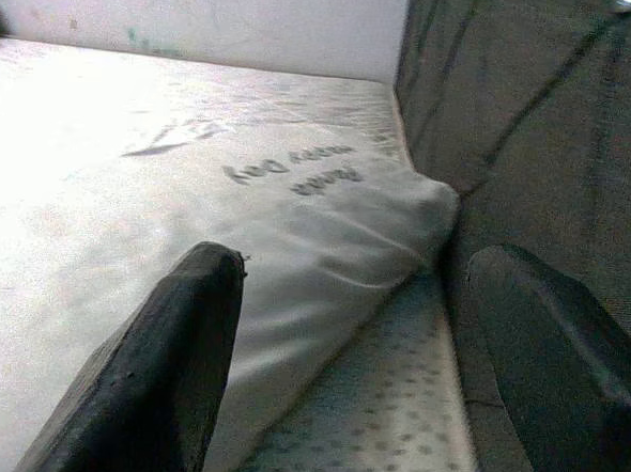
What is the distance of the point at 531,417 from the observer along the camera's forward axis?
0.255 feet

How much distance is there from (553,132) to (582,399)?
27.5 cm

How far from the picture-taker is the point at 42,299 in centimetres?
25.6

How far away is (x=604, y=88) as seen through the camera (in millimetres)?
242

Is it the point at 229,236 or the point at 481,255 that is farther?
the point at 229,236

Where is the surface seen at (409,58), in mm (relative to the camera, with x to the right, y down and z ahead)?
(217, -412, 1007)

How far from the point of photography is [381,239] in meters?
0.407

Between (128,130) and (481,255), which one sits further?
(128,130)

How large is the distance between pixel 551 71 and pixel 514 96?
57 mm

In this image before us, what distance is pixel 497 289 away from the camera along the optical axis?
9.2 cm

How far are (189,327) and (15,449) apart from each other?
19.4cm

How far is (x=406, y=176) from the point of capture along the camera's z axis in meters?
0.479

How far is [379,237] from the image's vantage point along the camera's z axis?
0.406m

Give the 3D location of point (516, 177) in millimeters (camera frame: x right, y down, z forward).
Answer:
(159, -46, 343)

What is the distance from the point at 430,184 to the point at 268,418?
0.307 meters

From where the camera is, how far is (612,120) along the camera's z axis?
0.761ft

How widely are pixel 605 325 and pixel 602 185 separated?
201mm

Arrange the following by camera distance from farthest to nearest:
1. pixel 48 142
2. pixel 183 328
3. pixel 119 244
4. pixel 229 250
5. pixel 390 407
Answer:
pixel 48 142 → pixel 390 407 → pixel 119 244 → pixel 229 250 → pixel 183 328

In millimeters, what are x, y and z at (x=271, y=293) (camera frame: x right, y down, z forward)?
(-31, 40, 309)

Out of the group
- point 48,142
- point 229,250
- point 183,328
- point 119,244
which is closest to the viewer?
point 183,328

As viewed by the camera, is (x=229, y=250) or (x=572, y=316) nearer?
(x=572, y=316)

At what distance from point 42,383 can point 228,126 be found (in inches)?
29.30

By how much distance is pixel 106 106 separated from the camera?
37.32 inches
